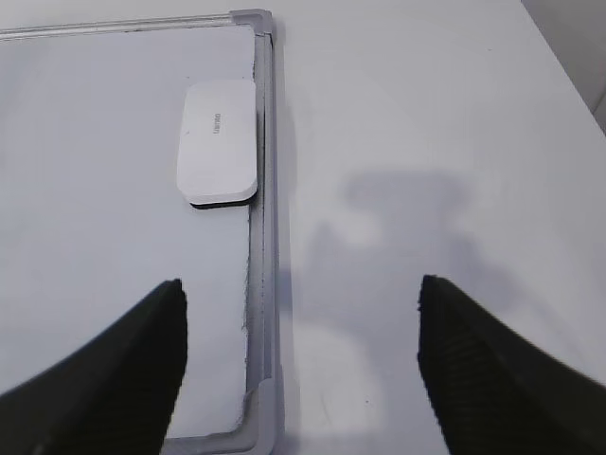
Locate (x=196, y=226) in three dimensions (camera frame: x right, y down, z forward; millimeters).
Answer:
(-82, 12, 351)

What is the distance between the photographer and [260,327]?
0.971 feet

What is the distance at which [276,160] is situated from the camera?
39.2cm

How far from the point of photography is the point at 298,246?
341 millimetres

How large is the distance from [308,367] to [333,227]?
106 mm

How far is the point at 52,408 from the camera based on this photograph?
6.7 cm

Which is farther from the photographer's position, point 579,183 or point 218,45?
point 218,45

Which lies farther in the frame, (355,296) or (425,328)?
(355,296)

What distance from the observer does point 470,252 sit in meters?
0.335

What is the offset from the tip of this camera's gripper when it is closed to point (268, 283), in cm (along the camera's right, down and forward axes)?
(-2.4, 2.5, 19.5)

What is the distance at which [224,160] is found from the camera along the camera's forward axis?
14.35 inches

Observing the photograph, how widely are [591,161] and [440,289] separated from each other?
1.135 ft

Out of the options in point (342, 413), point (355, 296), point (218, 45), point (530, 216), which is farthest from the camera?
point (218, 45)

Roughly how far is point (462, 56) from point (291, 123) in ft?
0.629

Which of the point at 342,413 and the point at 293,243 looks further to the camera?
the point at 293,243

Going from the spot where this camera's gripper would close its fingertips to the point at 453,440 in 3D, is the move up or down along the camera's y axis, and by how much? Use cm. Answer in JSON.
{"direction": "down", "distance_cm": 2.3}

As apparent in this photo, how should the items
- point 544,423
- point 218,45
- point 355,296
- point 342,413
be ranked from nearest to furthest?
point 544,423 < point 342,413 < point 355,296 < point 218,45

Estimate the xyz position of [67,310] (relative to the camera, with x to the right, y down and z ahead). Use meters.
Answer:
(-0.159, 0.067, 0.313)

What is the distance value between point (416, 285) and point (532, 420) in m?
0.260

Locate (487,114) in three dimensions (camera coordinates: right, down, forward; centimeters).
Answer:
(16.3, -8.6, 41.8)

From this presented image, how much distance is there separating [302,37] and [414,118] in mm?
161

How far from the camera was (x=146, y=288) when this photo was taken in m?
0.322

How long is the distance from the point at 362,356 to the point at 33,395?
0.244 meters

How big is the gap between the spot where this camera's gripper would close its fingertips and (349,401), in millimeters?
183

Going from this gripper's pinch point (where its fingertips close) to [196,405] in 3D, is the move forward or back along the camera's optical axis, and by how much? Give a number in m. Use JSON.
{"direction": "forward", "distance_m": 0.149}

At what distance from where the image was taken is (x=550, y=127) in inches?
15.97

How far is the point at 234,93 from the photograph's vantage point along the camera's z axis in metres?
0.415
